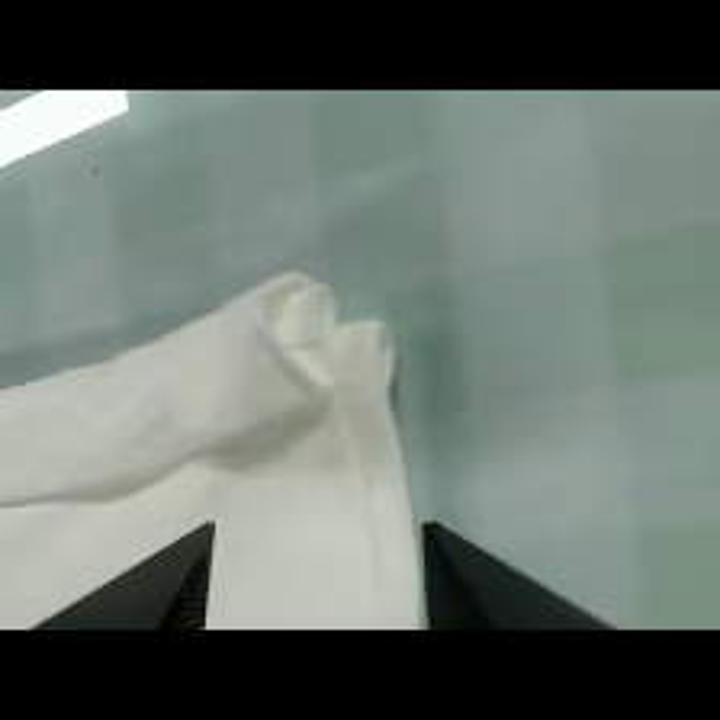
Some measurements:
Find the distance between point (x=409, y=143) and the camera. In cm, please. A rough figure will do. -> 22 cm
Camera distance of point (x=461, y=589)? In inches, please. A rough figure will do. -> 6 in
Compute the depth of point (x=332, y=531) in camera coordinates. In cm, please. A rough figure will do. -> 23 cm
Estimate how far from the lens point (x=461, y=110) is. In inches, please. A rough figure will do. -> 8 in
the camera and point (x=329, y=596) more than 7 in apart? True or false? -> true
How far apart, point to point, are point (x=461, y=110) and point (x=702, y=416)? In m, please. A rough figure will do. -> 0.11 m
